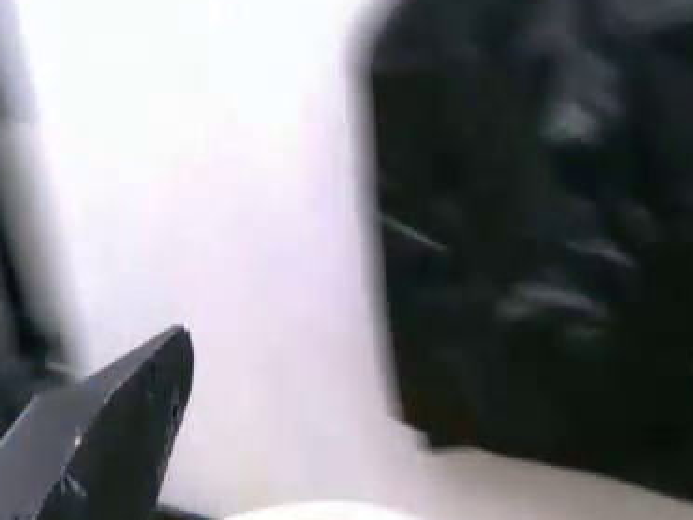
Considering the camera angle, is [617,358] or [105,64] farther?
[105,64]

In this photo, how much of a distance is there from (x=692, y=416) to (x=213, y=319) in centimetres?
52.3

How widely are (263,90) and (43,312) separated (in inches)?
35.03

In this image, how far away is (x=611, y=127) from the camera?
37.3 centimetres

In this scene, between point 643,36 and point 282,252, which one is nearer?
point 643,36

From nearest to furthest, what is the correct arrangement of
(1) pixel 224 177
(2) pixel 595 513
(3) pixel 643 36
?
(3) pixel 643 36
(2) pixel 595 513
(1) pixel 224 177

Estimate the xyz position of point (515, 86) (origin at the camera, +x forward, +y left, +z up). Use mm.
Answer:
(411, -113, 87)

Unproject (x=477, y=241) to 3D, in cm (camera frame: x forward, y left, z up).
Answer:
(45.1, -9.8, 1.0)

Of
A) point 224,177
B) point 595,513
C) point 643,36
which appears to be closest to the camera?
point 643,36

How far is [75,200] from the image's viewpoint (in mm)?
829

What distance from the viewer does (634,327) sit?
0.384m

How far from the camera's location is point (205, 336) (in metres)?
0.746

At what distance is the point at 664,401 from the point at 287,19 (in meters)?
0.406

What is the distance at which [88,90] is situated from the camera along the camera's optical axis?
76.3cm

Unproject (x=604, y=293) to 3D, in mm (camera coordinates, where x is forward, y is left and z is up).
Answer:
(394, -171, -17)

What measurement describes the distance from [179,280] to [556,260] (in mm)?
484

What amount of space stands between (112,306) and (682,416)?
70.9 cm

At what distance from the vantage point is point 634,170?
36.8 centimetres

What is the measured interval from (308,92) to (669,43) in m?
0.329

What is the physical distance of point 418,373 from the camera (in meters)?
0.510

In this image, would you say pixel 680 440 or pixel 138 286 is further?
pixel 138 286

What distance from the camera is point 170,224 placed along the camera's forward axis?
0.734 metres

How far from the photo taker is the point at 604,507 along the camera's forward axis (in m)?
0.498
